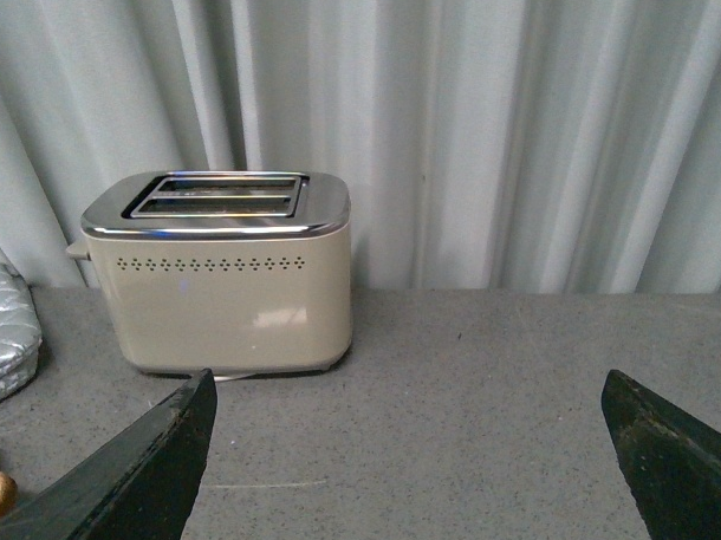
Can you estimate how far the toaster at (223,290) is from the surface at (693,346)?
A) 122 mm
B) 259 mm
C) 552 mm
C) 552 mm
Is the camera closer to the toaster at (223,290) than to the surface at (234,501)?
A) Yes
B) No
B) No
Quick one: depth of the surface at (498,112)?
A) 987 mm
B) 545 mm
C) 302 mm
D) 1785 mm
B) 545 mm
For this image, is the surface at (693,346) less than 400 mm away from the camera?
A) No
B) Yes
A) No
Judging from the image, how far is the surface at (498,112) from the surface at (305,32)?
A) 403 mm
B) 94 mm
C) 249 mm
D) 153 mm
C) 249 mm
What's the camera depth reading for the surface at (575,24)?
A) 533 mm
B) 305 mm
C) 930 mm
A) 533 mm
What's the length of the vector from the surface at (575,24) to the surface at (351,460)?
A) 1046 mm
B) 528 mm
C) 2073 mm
B) 528 mm
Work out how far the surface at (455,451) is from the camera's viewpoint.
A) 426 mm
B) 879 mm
A) 426 mm
